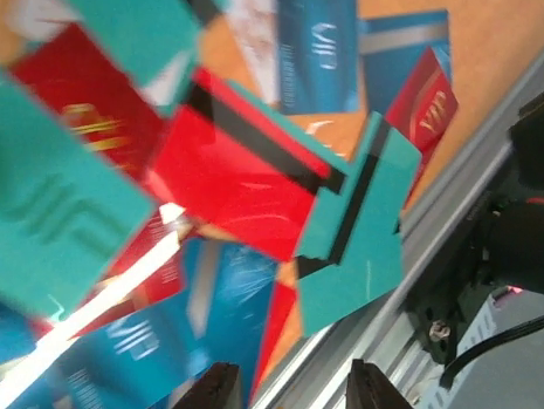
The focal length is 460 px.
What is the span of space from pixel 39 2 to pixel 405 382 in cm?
28.7

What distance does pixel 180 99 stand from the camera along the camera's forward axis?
0.177 m

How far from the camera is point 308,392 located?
249 millimetres

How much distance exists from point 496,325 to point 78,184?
0.350 metres

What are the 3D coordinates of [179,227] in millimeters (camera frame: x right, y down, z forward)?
(-36, 9, 183)

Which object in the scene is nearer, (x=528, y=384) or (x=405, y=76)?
(x=405, y=76)

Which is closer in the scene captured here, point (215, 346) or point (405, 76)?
point (215, 346)

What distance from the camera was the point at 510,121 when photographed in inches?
13.90

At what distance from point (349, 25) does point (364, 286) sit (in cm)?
14.2

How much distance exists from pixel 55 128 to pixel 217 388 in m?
0.109

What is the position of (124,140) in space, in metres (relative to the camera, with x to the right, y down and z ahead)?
(-0.052, -0.023, 0.165)

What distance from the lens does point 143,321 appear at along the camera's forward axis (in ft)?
0.584

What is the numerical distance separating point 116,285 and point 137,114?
0.062m

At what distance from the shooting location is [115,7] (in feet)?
0.519

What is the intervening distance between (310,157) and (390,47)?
8.3cm

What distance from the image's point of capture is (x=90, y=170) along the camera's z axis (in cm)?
15.8

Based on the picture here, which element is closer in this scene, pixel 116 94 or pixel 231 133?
pixel 116 94

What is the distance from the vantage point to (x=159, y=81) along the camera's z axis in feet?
0.561

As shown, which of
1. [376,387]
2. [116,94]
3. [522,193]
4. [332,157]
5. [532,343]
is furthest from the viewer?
[532,343]

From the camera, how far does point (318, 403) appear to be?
25.2 centimetres

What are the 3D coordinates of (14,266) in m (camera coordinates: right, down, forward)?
(-0.082, 0.020, 0.147)

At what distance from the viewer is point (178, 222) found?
182 millimetres

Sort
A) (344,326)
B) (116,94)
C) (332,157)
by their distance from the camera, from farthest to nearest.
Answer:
(344,326), (332,157), (116,94)
